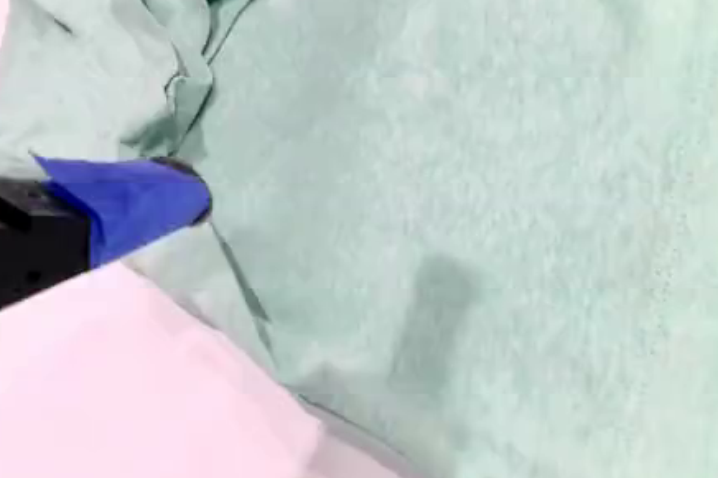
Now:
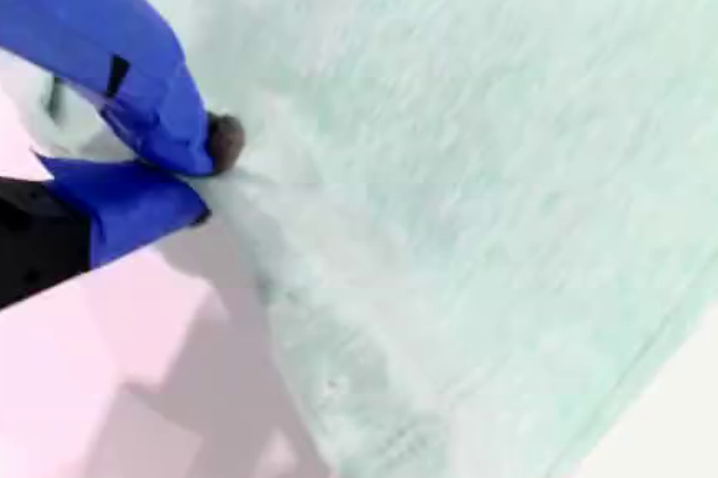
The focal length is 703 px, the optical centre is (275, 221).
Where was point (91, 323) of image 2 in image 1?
[191, 390]
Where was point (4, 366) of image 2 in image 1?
[120, 440]
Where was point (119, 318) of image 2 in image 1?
[216, 381]
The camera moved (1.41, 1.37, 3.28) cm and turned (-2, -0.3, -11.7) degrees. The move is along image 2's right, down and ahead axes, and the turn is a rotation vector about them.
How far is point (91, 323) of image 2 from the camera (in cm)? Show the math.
Match in image 1: (191, 390)
Lens distortion: too large to triangulate
Depth by eye ≈ 19.0 cm
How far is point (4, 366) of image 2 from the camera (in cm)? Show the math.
Match in image 1: (120, 440)
Lens distortion: too large to triangulate
Depth by eye ≈ 20.6 cm
